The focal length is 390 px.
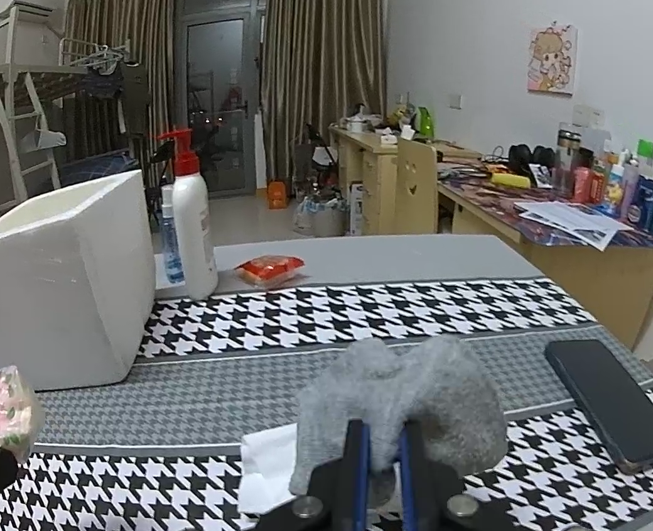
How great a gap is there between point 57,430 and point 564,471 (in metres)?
0.409

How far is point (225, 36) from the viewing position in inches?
131.83

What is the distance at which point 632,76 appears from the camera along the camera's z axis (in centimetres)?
81.3

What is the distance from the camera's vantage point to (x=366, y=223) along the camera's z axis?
2.200 metres

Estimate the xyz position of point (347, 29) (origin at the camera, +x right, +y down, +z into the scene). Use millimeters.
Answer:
(112, -2359, 3301)

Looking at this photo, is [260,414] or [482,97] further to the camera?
[482,97]

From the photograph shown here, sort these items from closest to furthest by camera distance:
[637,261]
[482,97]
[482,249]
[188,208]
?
[188,208] → [482,249] → [637,261] → [482,97]

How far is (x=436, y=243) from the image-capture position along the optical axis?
0.595 m

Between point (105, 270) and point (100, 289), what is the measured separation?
0.021 metres

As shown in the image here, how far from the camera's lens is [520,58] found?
4.610ft

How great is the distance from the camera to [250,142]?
150.07 inches

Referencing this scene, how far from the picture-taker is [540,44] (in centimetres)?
123.2

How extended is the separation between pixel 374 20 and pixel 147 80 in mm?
2244

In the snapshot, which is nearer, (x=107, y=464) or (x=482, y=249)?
(x=107, y=464)

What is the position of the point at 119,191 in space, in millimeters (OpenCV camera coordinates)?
(-202, -78, 333)

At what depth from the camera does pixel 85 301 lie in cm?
27.1

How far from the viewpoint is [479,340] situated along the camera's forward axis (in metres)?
0.352

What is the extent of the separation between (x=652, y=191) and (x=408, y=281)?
85.6 cm

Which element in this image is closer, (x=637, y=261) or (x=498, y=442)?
(x=498, y=442)

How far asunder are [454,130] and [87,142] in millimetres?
3496

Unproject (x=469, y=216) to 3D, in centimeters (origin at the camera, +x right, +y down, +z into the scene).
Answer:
(35.9, -13.4, 93.7)

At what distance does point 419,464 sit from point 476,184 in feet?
3.561

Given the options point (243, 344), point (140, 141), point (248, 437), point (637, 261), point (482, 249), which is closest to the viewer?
point (248, 437)
